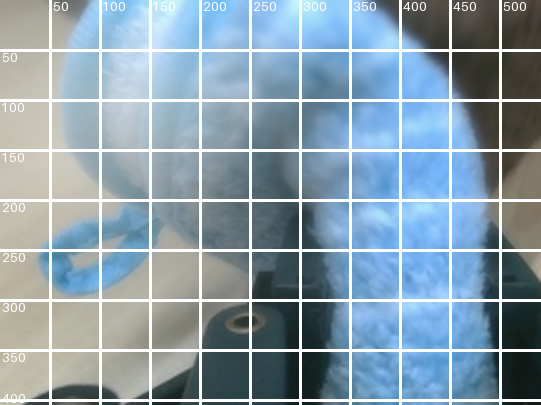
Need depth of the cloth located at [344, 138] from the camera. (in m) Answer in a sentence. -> From the viewpoint of this photo, the cloth located at [344, 138] is 0.077 m away.
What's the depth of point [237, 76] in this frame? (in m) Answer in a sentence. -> Relative to the camera, point [237, 76] sits at a depth of 0.082 m.
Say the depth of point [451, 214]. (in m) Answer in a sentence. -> The distance from the camera to point [451, 214] is 0.073 m.
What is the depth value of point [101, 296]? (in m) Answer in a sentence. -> The distance between the lens and point [101, 296] is 0.192 m.
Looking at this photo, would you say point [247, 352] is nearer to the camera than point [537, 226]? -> yes
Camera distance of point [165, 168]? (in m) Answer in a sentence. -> As far as I can tell, point [165, 168] is 0.093 m from the camera.
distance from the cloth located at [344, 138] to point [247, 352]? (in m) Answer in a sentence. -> distance from the cloth located at [344, 138] to point [247, 352] is roughly 0.036 m
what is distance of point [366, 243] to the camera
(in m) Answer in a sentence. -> Point [366, 243] lies at roughly 0.073 m from the camera.
